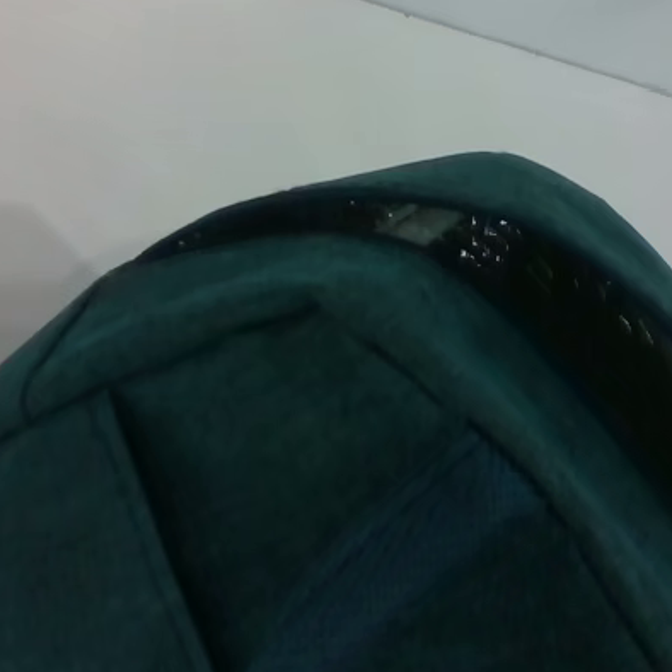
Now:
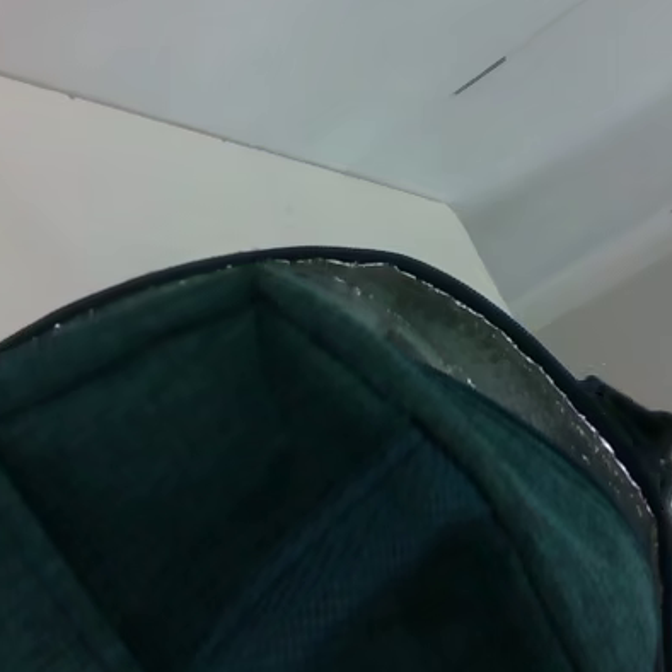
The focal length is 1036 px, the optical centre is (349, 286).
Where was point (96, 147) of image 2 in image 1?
[424, 62]
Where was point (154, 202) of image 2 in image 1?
[471, 115]
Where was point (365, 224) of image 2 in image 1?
[669, 142]
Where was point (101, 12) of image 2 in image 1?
out of view
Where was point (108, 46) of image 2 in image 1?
out of view
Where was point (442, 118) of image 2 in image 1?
out of view
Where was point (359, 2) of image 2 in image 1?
out of view
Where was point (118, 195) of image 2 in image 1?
[440, 108]
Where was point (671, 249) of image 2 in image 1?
out of view
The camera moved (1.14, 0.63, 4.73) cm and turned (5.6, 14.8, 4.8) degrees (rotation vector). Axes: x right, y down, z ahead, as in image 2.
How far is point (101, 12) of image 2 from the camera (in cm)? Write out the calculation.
Match in image 1: out of view, so can't triangulate
Estimated depth ≈ 46.9 cm
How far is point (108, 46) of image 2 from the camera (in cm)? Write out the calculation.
Match in image 1: out of view, so can't triangulate
Estimated depth ≈ 49.5 cm
